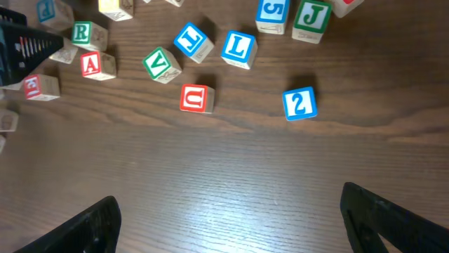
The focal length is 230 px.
Sweeping a ruler's edge top-to-bottom across the picture, which object does it meet first, the block seen at (313, 11) or the blue-bordered cube seen at (299, 102)?
The block

In the camera image, does the blue-bordered cube seen at (299, 102) fail to be on the gripper's right?
No

